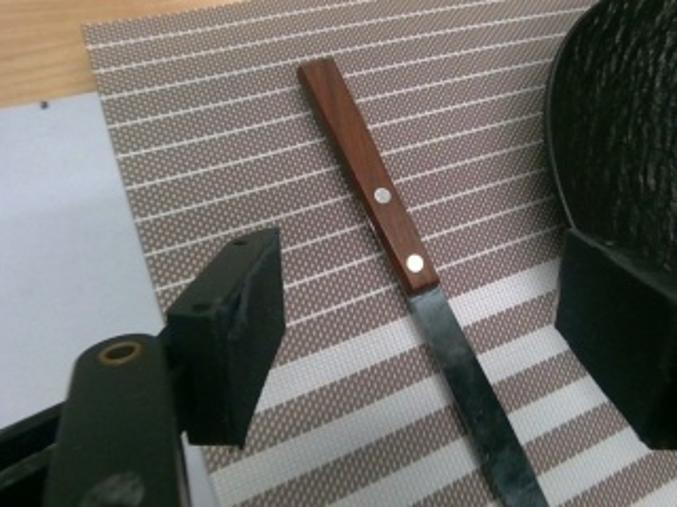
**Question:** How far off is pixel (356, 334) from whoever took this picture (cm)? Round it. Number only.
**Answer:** 16

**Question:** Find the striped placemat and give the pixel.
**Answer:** (246, 138)

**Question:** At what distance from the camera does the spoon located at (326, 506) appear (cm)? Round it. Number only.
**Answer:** no spoon in view

